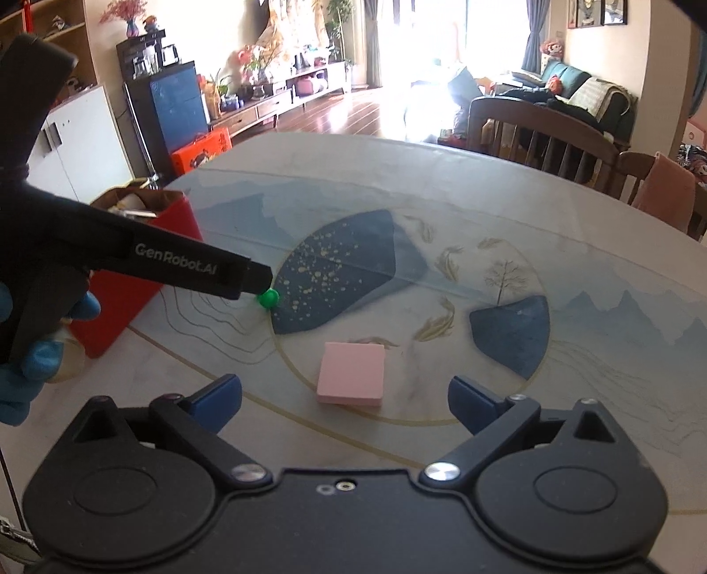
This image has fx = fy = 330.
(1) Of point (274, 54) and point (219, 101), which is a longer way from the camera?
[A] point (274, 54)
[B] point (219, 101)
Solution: [A]
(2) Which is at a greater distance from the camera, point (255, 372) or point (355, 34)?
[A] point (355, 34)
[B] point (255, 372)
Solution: [A]
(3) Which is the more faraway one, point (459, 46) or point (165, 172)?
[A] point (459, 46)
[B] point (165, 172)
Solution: [A]
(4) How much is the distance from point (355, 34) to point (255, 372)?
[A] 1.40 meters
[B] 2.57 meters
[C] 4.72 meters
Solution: [C]
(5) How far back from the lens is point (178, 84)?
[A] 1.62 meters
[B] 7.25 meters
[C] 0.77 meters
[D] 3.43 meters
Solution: [A]
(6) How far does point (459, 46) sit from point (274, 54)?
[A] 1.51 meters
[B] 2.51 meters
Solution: [B]
